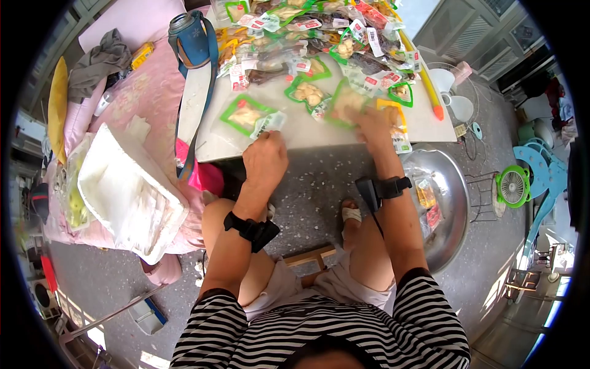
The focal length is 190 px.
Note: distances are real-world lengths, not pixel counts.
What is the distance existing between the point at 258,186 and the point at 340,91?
0.26 metres

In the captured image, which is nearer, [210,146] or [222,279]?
[222,279]

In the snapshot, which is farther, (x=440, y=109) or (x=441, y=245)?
(x=441, y=245)

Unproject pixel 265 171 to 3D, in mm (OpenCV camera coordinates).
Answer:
(-50, -22, 316)

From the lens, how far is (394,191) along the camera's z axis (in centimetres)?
30.8

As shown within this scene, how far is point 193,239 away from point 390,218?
1.469 feet

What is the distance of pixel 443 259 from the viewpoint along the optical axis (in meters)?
0.74

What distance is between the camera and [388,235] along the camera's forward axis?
0.33 metres

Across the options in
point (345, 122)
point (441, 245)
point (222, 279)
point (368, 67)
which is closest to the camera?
point (222, 279)

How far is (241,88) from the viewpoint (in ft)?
1.31

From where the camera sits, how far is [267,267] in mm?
428

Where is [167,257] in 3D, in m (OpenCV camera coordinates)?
(-0.627, 0.356, 0.711)

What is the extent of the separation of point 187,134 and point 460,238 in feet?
4.35

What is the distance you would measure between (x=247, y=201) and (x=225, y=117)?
0.21 m

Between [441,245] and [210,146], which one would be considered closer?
[210,146]

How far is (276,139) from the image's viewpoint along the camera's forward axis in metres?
0.33

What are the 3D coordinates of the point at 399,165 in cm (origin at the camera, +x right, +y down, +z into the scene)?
(18.8, -3.5, 30.4)

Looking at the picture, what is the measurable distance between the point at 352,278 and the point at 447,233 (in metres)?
0.83

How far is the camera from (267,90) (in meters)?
0.40

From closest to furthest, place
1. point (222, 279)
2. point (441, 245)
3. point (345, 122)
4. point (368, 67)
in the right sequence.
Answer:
point (222, 279), point (345, 122), point (368, 67), point (441, 245)

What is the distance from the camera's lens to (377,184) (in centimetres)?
34.3

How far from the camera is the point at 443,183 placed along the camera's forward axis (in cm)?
86.3

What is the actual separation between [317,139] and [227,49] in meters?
0.37
